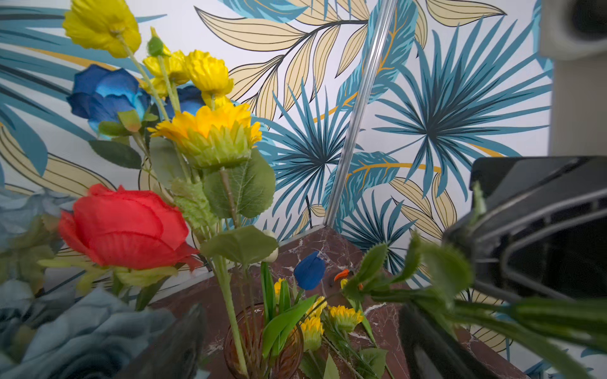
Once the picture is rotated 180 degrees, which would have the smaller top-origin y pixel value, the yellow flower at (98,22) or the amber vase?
the amber vase
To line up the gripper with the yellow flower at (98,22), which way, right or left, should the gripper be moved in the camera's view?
left
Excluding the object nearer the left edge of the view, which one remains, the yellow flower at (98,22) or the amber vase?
the amber vase
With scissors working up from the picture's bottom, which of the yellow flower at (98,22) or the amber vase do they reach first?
the amber vase
